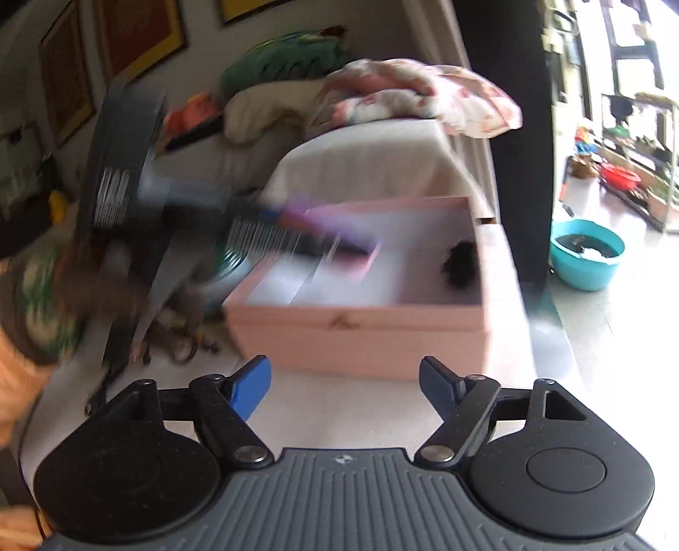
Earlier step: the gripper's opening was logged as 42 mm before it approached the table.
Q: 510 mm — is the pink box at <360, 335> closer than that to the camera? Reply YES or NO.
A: YES.
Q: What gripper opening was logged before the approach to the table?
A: The logged gripper opening was 42 mm.
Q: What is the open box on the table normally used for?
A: Storing things
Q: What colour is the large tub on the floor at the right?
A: Turquoise blue
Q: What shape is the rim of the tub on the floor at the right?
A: Round
